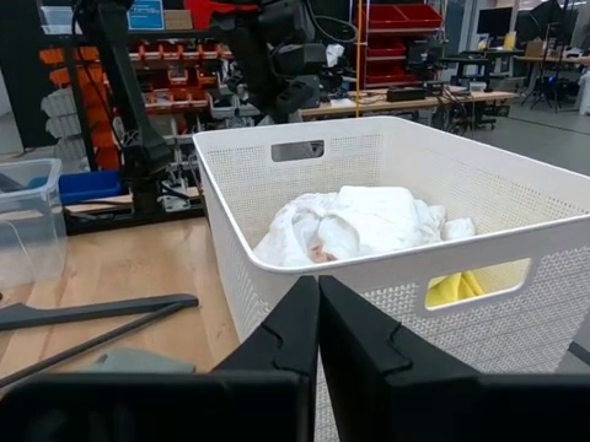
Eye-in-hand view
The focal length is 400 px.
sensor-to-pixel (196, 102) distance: 91.3 inches.
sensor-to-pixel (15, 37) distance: 152.2 inches.
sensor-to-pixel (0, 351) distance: 17.9 inches.
